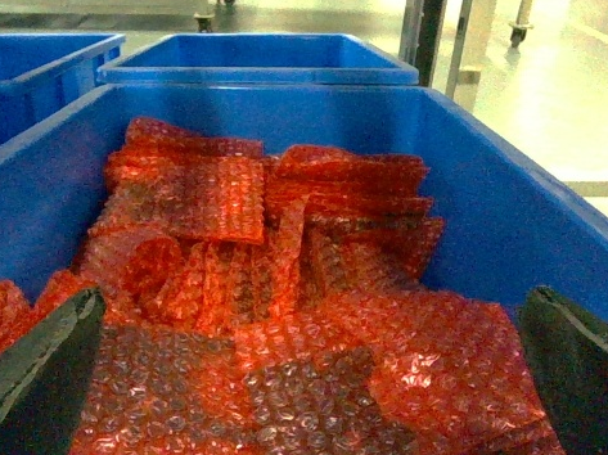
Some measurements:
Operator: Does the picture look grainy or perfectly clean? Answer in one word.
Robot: Grainy
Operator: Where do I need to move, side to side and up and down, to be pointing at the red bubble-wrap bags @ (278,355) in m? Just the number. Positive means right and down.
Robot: -0.002, +0.145
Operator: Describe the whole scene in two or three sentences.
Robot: A blue plastic bin holds a pile of red, translucent bubble-wrap bags, with dark gripper fingers reaching in from the left and right edges. More blue bins stand behind it, and a pale, shiny floor is visible in the background.
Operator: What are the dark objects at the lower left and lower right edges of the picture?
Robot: The gripper's fingers
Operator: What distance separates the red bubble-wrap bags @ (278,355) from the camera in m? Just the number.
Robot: 0.273
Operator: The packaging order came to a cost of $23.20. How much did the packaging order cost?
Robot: $23.20
